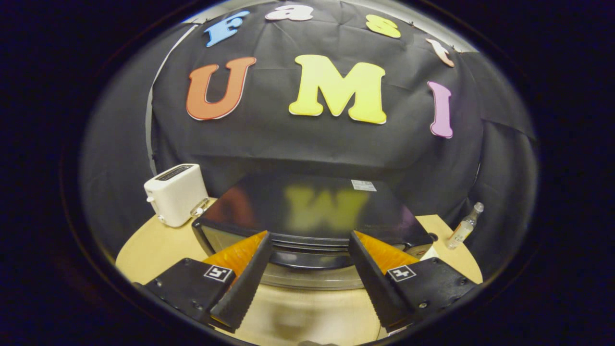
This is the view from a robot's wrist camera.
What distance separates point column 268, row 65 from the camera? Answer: 41.5 centimetres
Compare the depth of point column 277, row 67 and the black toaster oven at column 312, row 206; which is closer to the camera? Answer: The black toaster oven at column 312, row 206
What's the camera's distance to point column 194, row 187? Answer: 41.3 centimetres
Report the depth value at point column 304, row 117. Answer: 49.6 centimetres
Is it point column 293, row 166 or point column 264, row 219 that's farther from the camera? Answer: Point column 293, row 166
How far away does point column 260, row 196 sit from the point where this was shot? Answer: 23.8 centimetres
